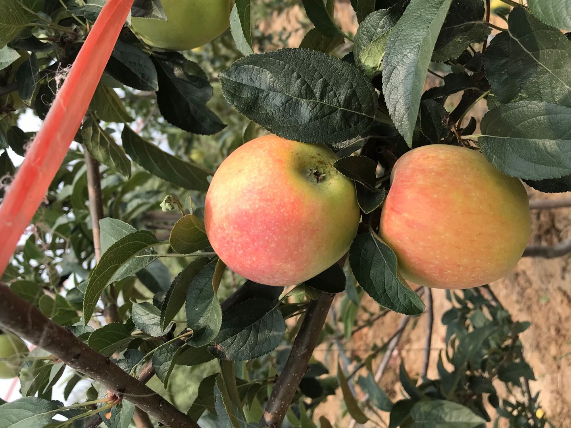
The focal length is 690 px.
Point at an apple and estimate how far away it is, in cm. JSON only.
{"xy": [279, 211], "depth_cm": 34.0}
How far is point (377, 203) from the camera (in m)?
0.351
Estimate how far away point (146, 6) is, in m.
0.372
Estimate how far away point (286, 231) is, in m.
0.339
